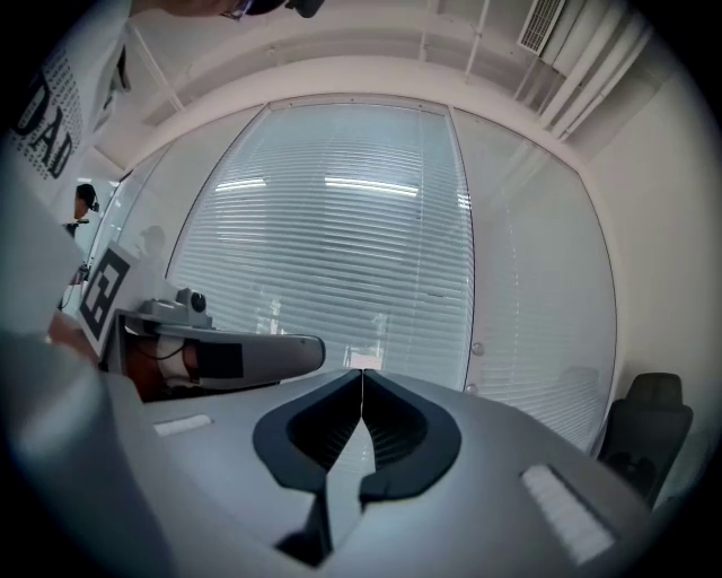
(1) which of pixel (458,166) and pixel (355,329) does the camera see from farther away
Solution: Pixel (458,166).
(2) please estimate depth for pixel (328,254)
(in cm)
Solution: Approximately 47.1 centimetres.
(3) how far away is pixel (328,254) from pixel (511,376)
(in cm)
Solution: Approximately 65.0 centimetres.
(4) Is pixel (313,199) nearer the camera than pixel (467,311) is? Answer yes or no.
Solution: No.
(5) depth of pixel (511,376)
(in cm)
Solution: Approximately 37.1 centimetres.
(6) what depth is pixel (253,273) at
(in cm)
Solution: Approximately 46.4 centimetres.
